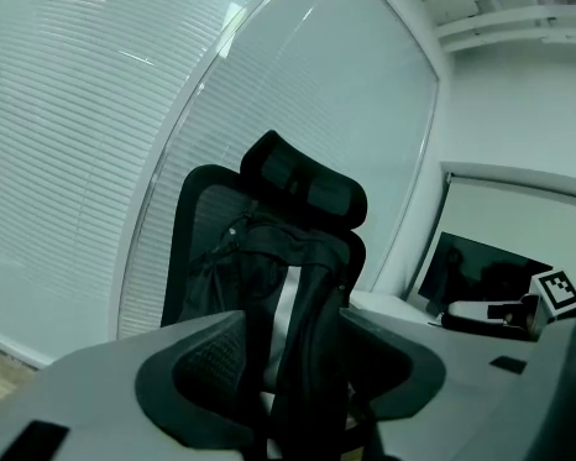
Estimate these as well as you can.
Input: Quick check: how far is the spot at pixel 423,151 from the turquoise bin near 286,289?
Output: Not in the image
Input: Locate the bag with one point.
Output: 293,278
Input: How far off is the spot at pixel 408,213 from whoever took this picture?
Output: Around 101.7 centimetres
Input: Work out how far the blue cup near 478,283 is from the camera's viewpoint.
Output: Blue cup not visible
